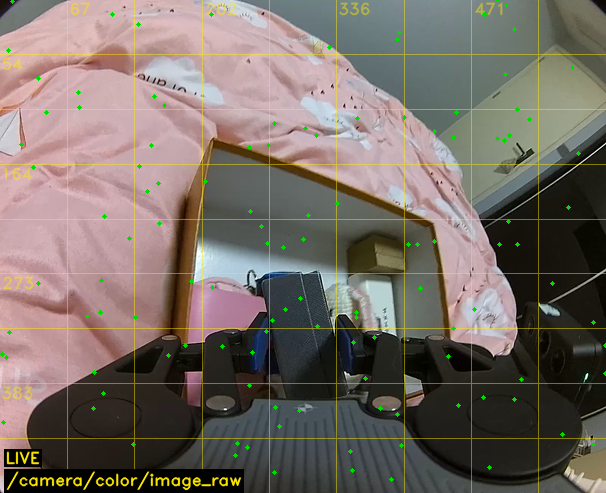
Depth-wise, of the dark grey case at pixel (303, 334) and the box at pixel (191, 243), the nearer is the dark grey case.
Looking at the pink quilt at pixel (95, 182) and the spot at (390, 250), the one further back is the spot at (390, 250).
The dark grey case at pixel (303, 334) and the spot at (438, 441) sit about 97 mm from each other.
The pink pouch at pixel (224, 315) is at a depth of 228 mm.
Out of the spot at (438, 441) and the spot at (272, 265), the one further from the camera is the spot at (272, 265).
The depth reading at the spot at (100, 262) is 158 mm.
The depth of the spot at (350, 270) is 395 mm.
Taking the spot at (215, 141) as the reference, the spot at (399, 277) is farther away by 178 mm.
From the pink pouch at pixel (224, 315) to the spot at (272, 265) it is 117 mm.
